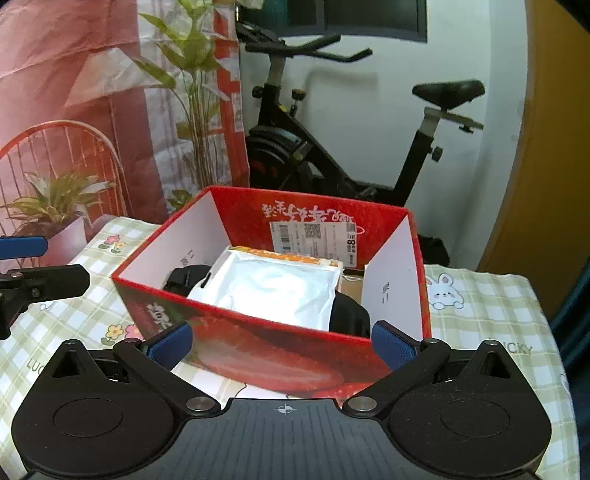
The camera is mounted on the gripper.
Depth-wise, of the red cardboard box at (265, 350) and the exercise bike at (318, 154), the nearer is the red cardboard box.
Depth-wise, of the spot at (86, 240) and the tablecloth at (491, 313), the nearer is the tablecloth at (491, 313).
Depth-wise, of the spot at (456, 221) and the spot at (143, 111), the nearer is the spot at (143, 111).
Depth-wise, of the spot at (150, 383) and the spot at (180, 63), the nearer is the spot at (150, 383).
Depth-wise, of the spot at (457, 284) and the spot at (386, 318), the nearer is the spot at (386, 318).
